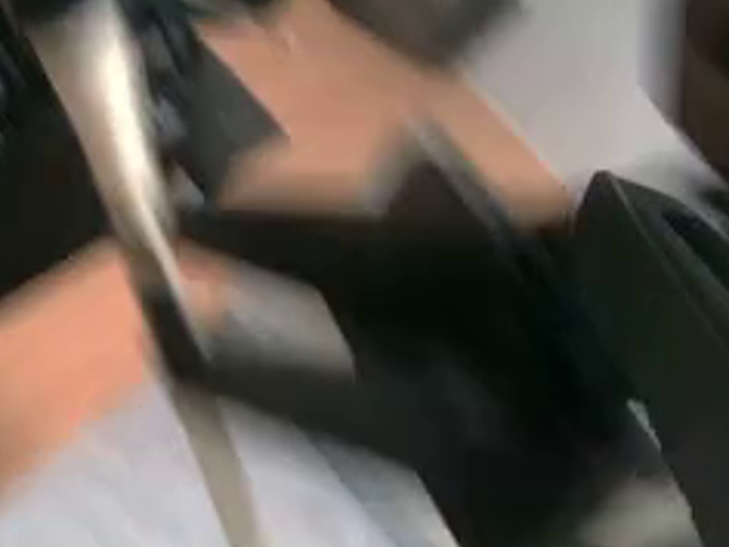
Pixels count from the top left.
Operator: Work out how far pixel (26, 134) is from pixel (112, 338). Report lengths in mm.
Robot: 217 mm
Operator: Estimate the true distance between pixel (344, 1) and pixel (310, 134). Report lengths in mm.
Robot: 491 mm
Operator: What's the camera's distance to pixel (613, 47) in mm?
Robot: 1837 mm
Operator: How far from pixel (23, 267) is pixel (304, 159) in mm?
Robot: 494 mm
